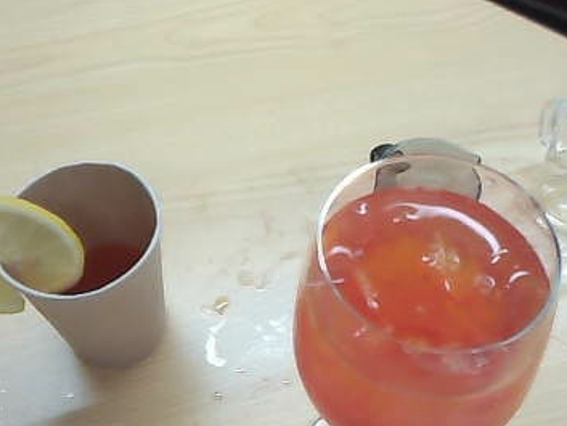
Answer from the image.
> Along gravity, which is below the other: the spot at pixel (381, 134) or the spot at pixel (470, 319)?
the spot at pixel (381, 134)
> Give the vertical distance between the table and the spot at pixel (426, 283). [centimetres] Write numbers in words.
eighteen centimetres
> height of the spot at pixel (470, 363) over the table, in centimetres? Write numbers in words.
nineteen centimetres
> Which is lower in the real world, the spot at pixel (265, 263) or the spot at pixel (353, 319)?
the spot at pixel (265, 263)
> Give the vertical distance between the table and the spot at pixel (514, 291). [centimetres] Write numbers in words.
eighteen centimetres
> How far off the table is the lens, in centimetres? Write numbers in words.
thirty-six centimetres
